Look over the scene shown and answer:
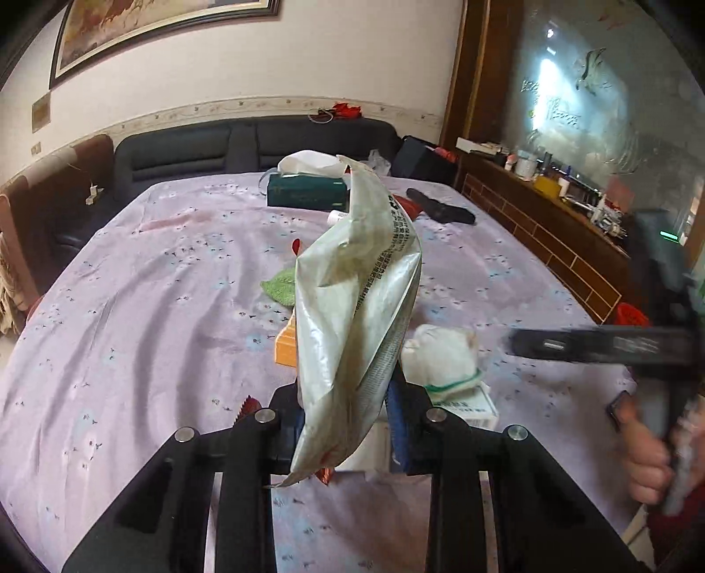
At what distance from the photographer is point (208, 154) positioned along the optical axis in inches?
47.03

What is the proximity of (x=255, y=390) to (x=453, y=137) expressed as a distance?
5.431 ft

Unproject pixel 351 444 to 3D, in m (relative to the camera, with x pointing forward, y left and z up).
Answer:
(0.082, 0.000, -0.051)

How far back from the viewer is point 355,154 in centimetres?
138.2

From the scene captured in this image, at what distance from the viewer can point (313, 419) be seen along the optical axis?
0.07m

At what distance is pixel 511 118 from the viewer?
96.9 centimetres

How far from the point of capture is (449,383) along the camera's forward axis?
0.17 metres

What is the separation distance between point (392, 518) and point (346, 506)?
0.03 metres

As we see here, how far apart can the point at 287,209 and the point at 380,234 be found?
0.40 metres

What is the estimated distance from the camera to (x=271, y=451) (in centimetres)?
6.6

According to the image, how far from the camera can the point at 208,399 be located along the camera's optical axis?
18.4 centimetres

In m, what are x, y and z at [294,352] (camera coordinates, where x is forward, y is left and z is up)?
(0.216, 0.047, -0.049)

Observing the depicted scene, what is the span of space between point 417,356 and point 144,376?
236 mm

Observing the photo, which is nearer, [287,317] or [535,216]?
[287,317]

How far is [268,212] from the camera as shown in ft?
1.44

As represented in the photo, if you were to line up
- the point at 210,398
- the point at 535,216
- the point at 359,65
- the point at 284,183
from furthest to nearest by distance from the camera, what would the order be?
the point at 359,65 → the point at 535,216 → the point at 284,183 → the point at 210,398

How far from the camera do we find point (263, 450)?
6.4cm

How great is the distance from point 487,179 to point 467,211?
698 mm

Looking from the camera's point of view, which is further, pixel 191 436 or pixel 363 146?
pixel 363 146

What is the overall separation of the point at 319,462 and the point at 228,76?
1.87m

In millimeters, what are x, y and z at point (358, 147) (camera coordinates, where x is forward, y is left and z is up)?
(1374, -45, 820)

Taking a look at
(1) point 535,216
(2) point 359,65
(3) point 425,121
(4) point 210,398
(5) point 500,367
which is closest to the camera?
(4) point 210,398

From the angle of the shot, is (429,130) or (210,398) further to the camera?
(429,130)
